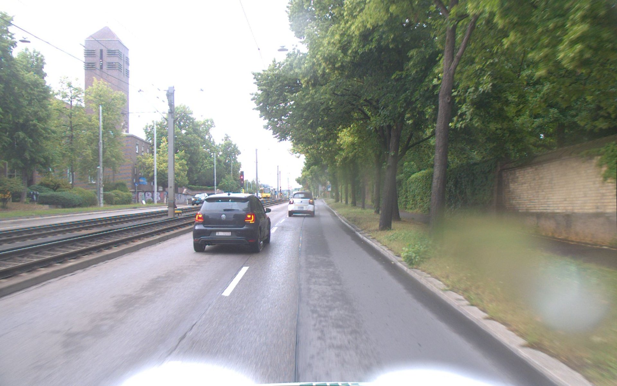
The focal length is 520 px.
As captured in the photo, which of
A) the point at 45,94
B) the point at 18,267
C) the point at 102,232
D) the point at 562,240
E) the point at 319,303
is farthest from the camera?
the point at 45,94

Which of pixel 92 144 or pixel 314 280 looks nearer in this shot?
pixel 314 280

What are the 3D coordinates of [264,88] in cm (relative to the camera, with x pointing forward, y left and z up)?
(2111, 201, 391)

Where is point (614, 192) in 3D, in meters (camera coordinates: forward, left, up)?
(13.34, -7.73, -0.06)

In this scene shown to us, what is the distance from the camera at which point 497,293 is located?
22.9 ft

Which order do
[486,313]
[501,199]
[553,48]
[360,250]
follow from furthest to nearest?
1. [501,199]
2. [360,250]
3. [553,48]
4. [486,313]

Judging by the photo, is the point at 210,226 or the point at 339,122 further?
the point at 339,122

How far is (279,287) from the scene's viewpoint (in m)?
8.40

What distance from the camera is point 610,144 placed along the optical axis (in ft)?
43.3

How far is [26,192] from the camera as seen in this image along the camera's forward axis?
4496 centimetres

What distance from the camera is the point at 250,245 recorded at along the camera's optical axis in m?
12.0

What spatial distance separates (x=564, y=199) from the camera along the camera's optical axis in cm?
1586

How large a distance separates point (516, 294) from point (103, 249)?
405 inches

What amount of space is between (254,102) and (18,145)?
32.6 metres

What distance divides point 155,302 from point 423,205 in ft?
92.1

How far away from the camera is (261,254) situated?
41.0ft

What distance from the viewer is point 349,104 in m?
24.3

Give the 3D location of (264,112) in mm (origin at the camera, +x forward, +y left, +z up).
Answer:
(22880, 2145, 3233)

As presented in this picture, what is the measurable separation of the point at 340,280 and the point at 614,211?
852cm

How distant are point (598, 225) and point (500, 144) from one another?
533cm

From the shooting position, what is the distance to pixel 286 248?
1396 centimetres

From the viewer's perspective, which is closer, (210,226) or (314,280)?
(314,280)

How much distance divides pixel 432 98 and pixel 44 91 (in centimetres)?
4000
